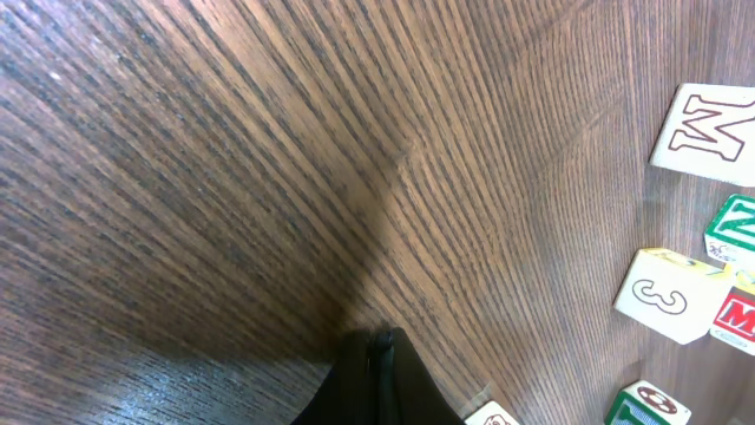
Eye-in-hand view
From the wrist camera, does the green-faced cube at (729, 234) show up left or right of the gripper? Answer in JSON. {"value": "right"}
How far is it, along the gripper's heading, from the fingertips to the green-faced cube at (729, 234)? In inches, please. Answer in JSON. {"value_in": 4.3}
